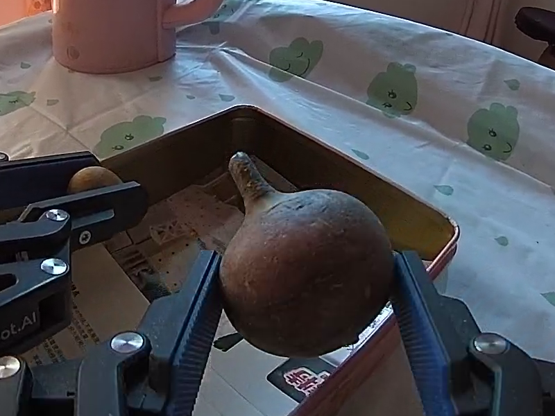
| the brown round fruit at (305,274) - width (centimetres) | 4.2 |
| depth of the brown round fruit at (305,274) (centimetres) | 9.4 |
